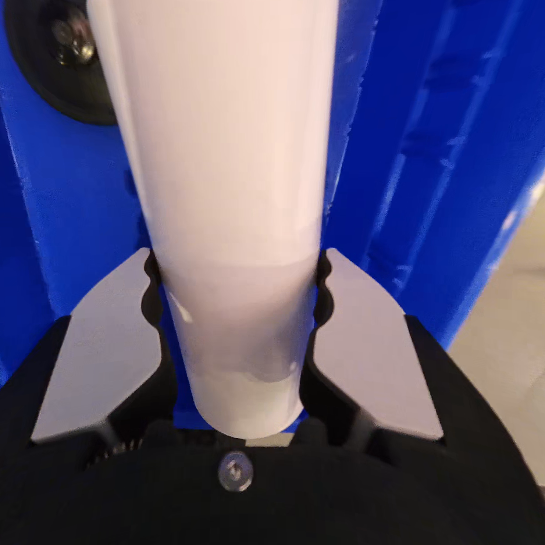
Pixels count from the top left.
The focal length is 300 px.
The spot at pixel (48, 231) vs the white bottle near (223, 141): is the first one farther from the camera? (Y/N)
Y
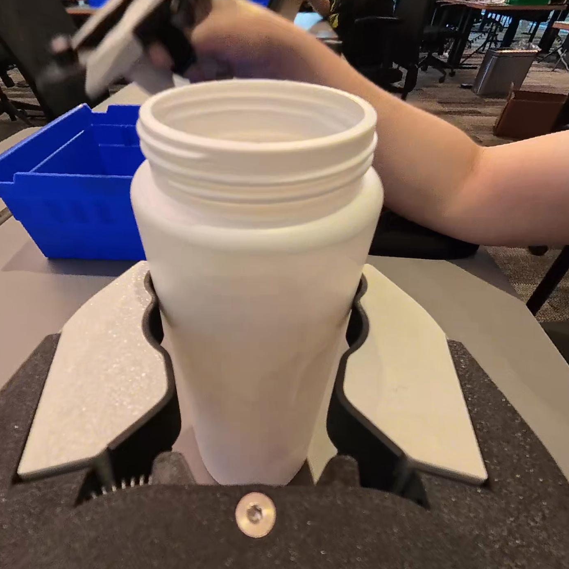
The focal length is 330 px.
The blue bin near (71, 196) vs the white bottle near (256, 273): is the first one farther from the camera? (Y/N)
Y
